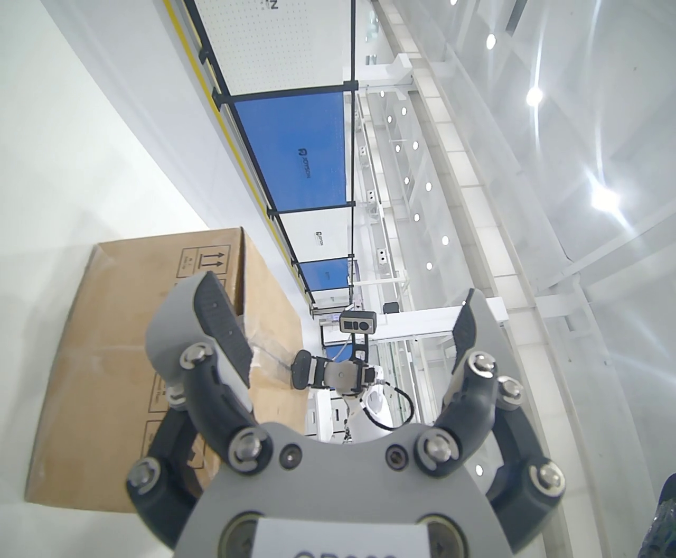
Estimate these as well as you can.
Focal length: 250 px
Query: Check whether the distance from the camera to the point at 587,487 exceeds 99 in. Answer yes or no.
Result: yes
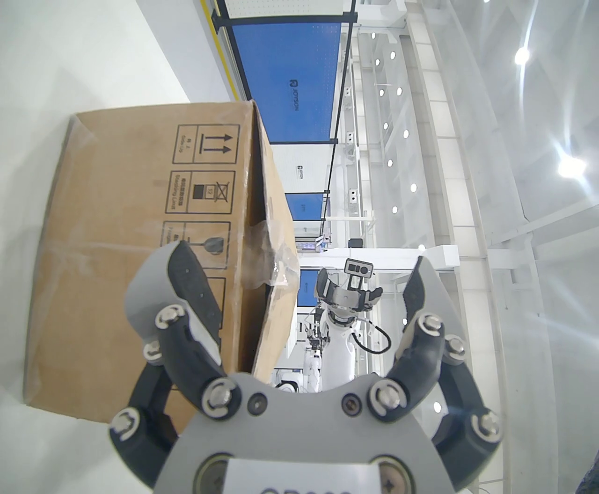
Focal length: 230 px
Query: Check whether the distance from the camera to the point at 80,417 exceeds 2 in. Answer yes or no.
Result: yes
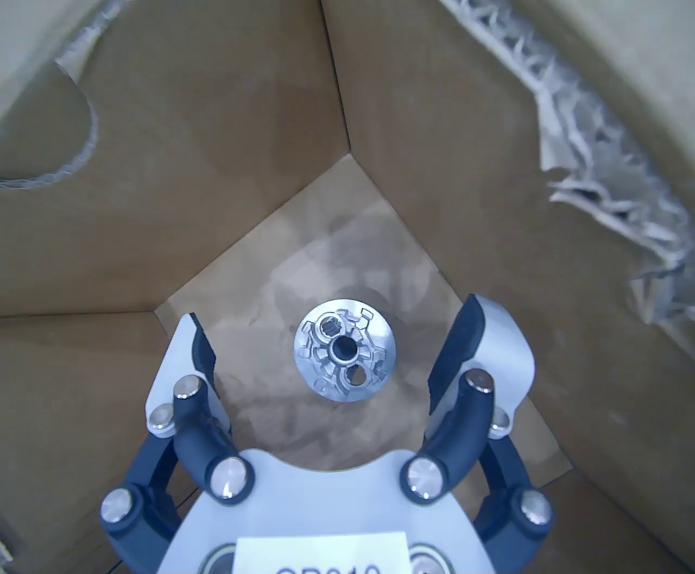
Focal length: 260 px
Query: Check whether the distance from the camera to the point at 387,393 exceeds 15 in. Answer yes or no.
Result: no
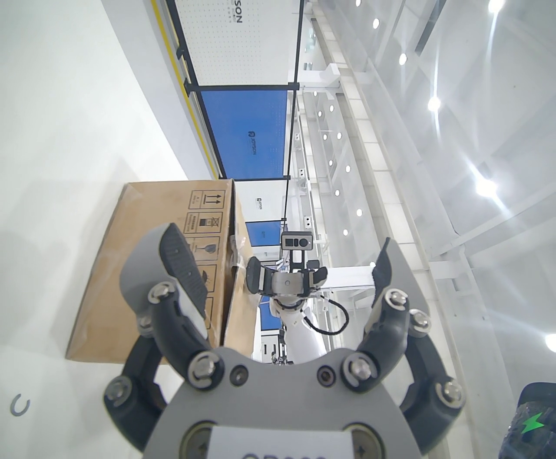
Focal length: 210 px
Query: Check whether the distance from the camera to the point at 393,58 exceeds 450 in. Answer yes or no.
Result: no
